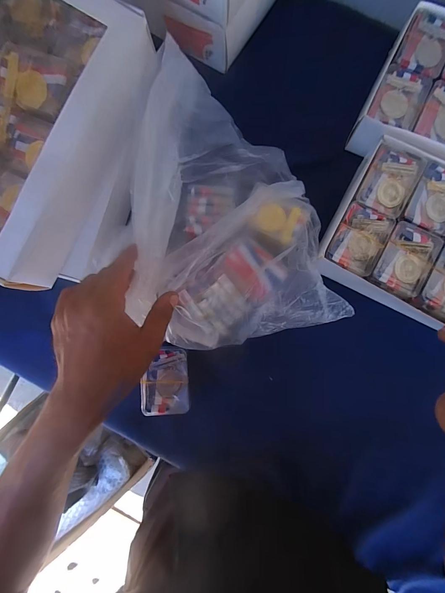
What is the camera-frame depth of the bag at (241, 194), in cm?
31.3
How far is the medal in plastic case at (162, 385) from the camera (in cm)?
34.2
